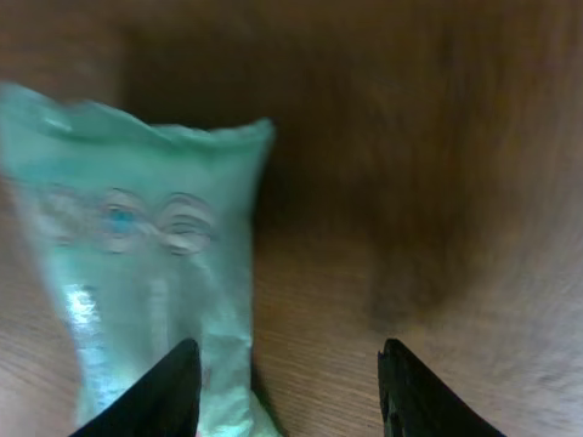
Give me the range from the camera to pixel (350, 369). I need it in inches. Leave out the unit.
5.0
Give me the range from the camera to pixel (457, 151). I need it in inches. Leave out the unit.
3.6
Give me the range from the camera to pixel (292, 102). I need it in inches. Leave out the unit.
4.1
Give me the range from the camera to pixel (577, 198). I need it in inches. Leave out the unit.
3.3
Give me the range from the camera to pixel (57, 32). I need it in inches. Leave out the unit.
5.3
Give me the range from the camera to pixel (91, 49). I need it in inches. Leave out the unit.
5.1
